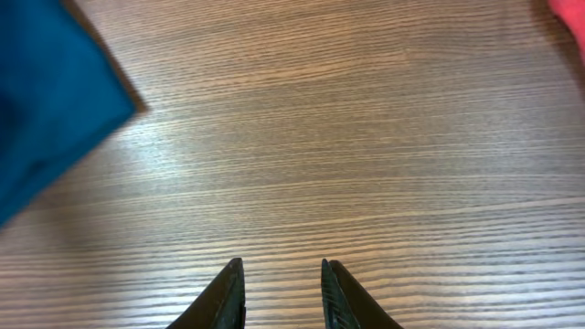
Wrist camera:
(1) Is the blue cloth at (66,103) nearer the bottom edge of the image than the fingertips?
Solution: No.
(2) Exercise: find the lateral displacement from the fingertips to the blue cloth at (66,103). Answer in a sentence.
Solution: That's 8 inches to the left.
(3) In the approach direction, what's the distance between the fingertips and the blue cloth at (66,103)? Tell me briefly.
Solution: Around 8 inches forward.
